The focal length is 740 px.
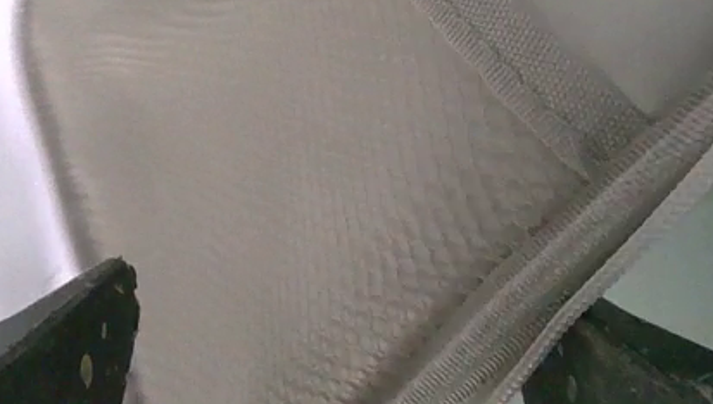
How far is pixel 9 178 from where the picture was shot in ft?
2.842

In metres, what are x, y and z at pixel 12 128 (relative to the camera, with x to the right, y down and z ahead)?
(-0.404, -0.086, 0.850)

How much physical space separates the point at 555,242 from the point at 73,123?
0.653 ft

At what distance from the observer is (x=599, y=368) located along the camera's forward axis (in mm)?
101

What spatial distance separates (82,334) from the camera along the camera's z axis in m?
0.111

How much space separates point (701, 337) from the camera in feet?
0.486

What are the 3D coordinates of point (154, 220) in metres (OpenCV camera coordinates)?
(-0.060, 0.005, 0.217)

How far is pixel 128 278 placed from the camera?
0.139 meters

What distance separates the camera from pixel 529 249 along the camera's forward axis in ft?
0.396

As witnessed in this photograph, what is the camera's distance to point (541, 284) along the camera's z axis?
4.50 inches

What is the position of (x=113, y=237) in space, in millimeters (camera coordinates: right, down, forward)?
(-78, 11, 234)

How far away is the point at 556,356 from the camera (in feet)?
0.391

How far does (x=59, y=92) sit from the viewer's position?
0.874 feet
